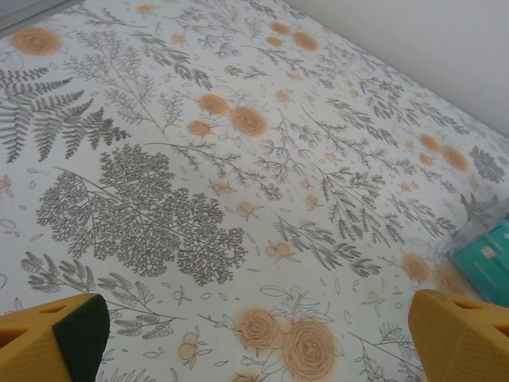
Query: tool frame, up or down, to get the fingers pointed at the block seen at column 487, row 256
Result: down
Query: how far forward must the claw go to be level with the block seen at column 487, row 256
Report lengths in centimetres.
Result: 17.5 centimetres
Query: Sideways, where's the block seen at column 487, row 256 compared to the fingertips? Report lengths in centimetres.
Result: right: 22.3 centimetres
